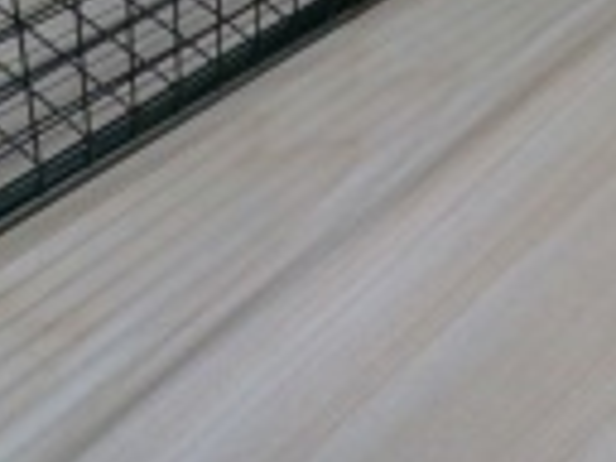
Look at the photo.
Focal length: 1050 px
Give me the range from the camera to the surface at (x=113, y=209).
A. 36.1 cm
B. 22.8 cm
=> B
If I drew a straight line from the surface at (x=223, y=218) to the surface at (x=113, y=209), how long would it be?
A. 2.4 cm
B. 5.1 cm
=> A
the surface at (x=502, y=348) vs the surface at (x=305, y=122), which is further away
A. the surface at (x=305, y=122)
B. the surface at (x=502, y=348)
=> A
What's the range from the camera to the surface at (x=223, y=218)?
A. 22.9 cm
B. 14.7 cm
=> A
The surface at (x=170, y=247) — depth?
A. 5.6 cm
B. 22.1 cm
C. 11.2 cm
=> B
